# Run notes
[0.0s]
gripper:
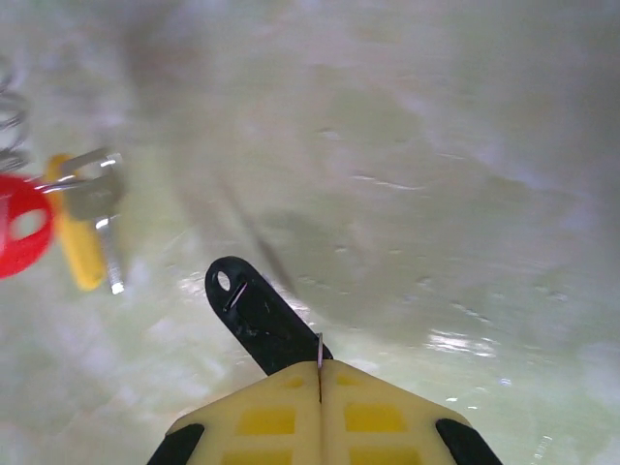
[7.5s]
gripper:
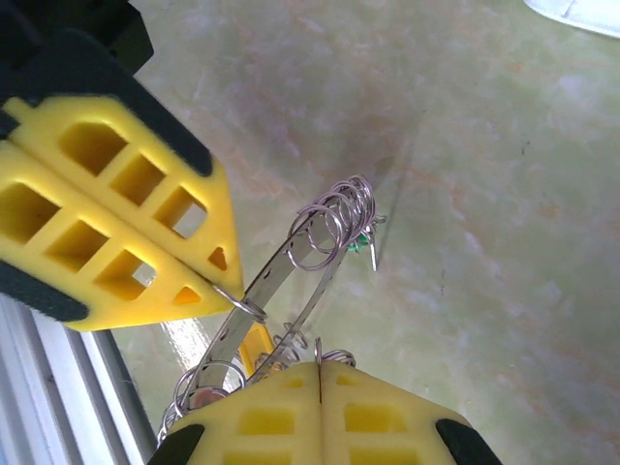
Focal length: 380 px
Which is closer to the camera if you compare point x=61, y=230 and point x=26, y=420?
point x=61, y=230

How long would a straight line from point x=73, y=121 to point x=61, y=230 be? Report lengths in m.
0.022

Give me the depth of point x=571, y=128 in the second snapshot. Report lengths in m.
0.278

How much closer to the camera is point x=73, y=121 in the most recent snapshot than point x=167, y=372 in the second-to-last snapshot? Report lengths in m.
0.070

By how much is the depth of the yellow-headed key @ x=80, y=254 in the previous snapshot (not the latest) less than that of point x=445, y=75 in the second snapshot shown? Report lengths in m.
0.175

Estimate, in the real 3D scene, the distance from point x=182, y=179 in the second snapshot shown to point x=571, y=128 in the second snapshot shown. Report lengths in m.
0.300

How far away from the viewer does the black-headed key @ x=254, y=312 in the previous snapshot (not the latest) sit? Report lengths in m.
0.112

